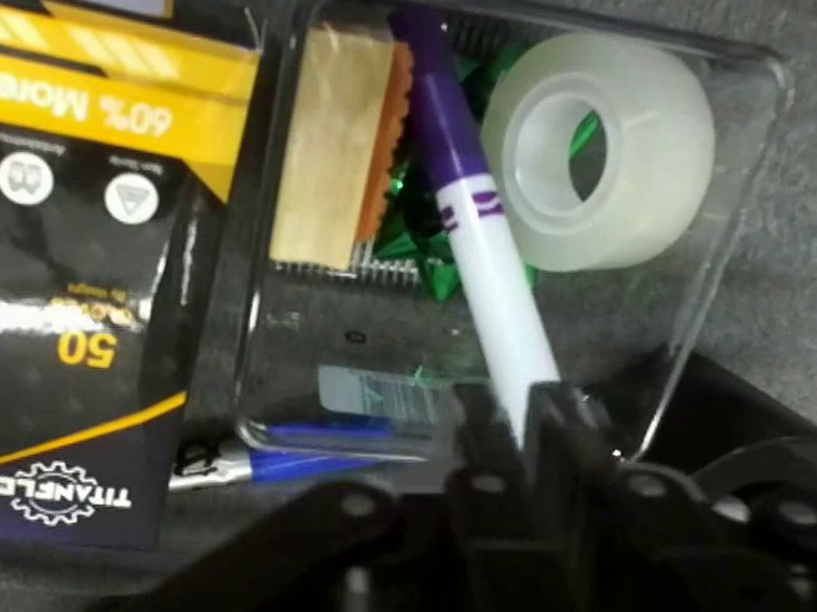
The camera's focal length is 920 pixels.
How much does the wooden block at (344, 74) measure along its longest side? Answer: approx. 5.2 cm
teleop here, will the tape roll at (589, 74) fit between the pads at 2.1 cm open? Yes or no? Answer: no
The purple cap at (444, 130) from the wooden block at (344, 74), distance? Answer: approx. 3.4 cm
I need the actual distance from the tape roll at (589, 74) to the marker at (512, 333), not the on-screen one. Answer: approx. 6.0 cm
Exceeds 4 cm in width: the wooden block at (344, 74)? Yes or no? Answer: no
